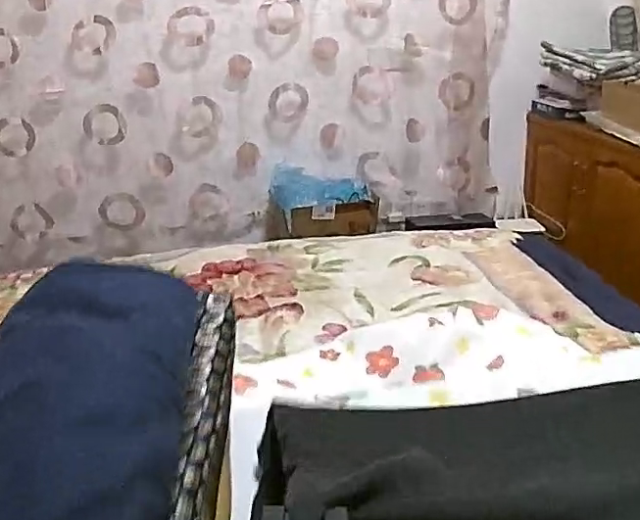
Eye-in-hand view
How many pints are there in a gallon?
8 pints

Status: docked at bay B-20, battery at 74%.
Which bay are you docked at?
B-20

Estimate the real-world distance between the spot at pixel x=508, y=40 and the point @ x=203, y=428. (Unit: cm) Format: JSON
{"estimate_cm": 217}

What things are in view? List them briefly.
Bed, floral sheets, navy and black fabric, curtain, cardboard box, blue plastic, wooden cabinet, folded cloths

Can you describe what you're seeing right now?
I see a bed with floral bedding and dark folded fabric in front, a curtain with ring and dot patterns behind it, and a wooden cabinet on the right.

